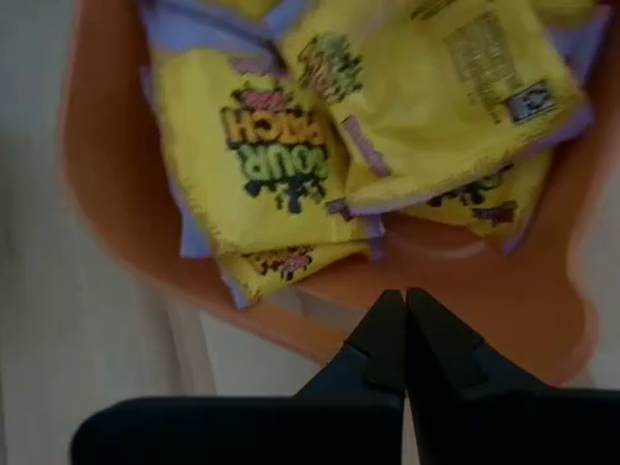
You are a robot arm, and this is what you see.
the spot at [12, 199] depth from viewpoint (cm)	22.0
farther of the spot at [619, 182] and the spot at [310, 261]	spot at [619, 182]
depth of the spot at [226, 164] (cm)	12.3
estimated depth of the spot at [190, 38] (cm)	13.3
d(the spot at [310, 261], the spot at [38, 175]) (cm)	16.4
deeper object, the spot at [38, 175] vs the spot at [123, 381]	spot at [38, 175]
straight-line distance the spot at [226, 164] to the spot at [619, 182] (cm)	15.1
